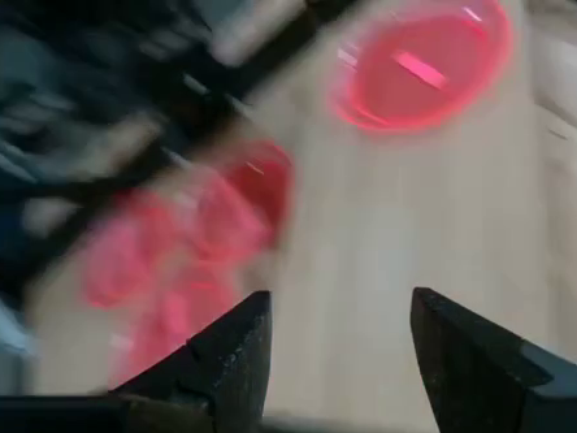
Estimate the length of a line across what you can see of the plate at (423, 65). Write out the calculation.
Physical size ~ 14.7 cm
Opposite edges: (339, 70), (504, 61)
Size in pixels = sqrt((504 - 339)**2 + (70 - 61)**2) = 165 px
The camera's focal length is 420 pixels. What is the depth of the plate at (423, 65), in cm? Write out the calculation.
Distance = focal length * physical size / size in pixels = 420 * 14.7 / 165 = 37.4 cm
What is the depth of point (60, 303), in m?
0.572
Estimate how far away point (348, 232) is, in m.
0.337
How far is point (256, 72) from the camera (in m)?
0.564
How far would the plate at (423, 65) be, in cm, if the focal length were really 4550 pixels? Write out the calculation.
Distance = focal length * physical size / size in pixels = 4550 * 14.7 / 165 = 405.4 cm
